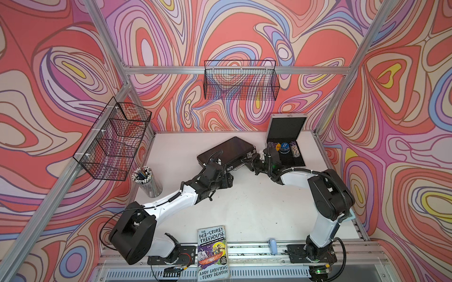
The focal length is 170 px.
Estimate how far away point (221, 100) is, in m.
1.081
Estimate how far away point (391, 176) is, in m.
0.700
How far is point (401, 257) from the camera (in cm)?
67.3
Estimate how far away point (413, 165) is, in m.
0.614
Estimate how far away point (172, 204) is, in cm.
50.9
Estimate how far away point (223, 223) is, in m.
0.837
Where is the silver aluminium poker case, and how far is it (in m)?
(285, 130), 1.054 m
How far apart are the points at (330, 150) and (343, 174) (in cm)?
18.2
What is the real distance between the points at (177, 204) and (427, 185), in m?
0.816
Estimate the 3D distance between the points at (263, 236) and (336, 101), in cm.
88.4
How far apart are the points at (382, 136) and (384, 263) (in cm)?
54.4
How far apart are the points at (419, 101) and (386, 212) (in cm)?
45.4
